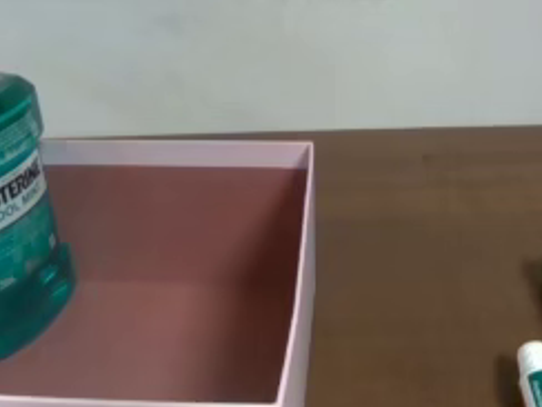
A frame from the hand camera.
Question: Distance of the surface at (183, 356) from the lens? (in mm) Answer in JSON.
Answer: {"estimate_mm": 373}

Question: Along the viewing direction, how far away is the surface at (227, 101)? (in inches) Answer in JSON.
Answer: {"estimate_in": 24.5}

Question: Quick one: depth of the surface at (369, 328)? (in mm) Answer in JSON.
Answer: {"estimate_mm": 389}

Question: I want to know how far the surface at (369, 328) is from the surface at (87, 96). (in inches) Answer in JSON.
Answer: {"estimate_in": 13.8}

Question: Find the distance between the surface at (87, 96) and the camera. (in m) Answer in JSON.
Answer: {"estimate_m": 0.622}

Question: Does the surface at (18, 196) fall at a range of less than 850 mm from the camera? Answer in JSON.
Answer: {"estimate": true}

